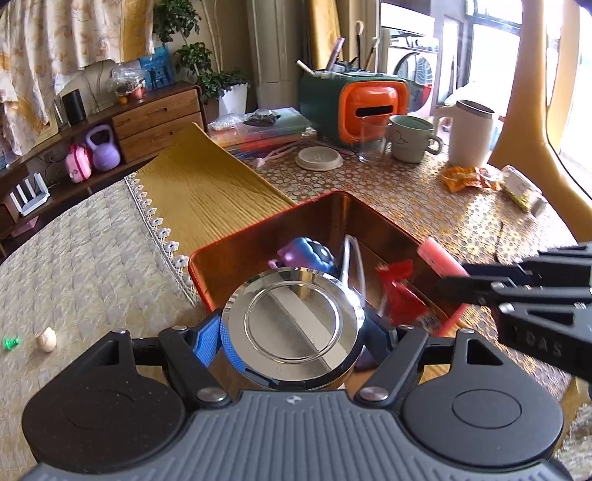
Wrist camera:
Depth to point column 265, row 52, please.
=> Around 1338 mm.
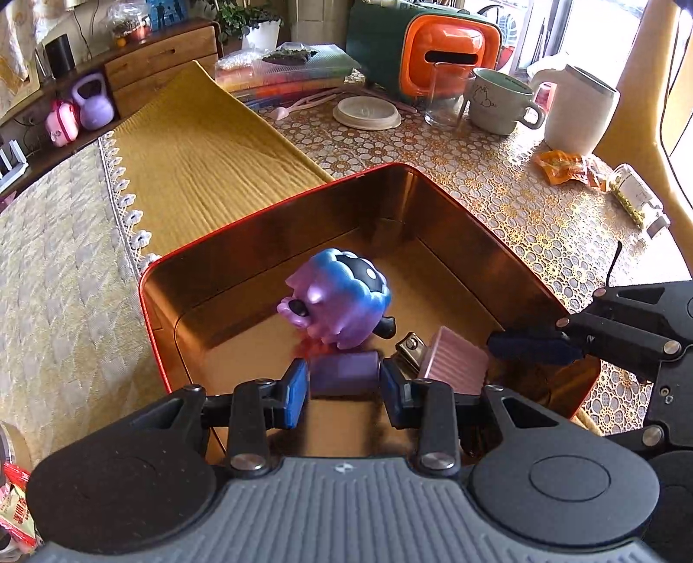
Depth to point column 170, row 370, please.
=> Around 130 mm.
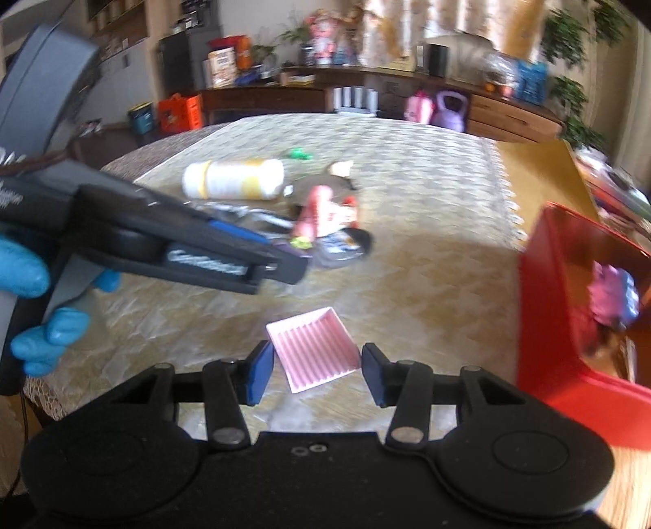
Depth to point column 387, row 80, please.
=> Around 1655 mm.
